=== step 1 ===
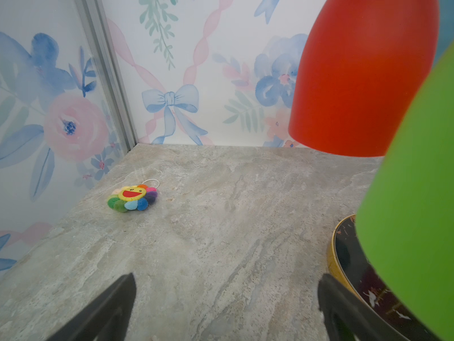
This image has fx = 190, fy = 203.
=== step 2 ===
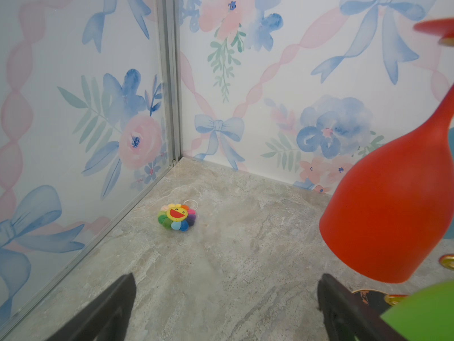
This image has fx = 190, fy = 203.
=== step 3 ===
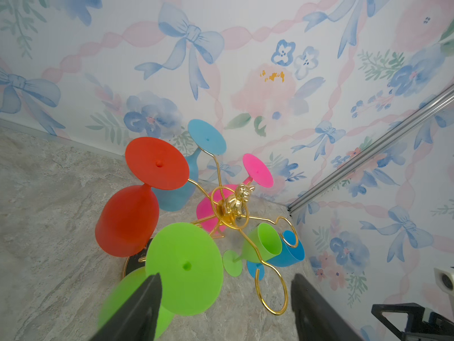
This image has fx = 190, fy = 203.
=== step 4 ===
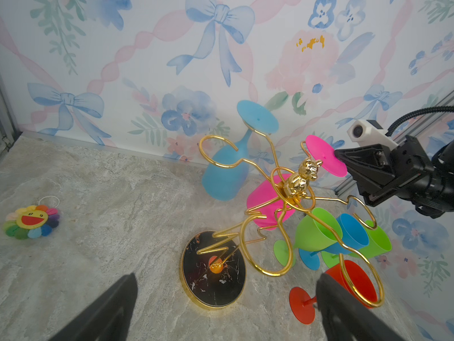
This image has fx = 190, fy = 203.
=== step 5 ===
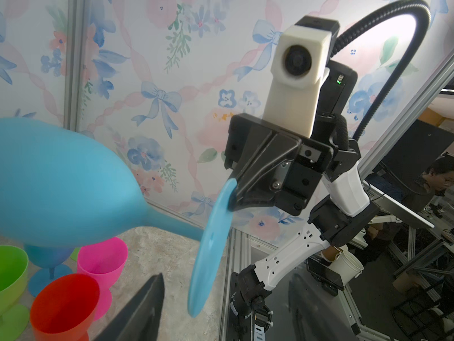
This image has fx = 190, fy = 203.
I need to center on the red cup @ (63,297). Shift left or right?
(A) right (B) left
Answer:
B
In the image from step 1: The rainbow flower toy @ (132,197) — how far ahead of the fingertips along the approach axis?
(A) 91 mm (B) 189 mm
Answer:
B
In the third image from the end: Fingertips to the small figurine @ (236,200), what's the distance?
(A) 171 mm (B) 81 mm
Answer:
A
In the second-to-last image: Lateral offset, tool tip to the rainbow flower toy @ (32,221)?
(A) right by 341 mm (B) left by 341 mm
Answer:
B
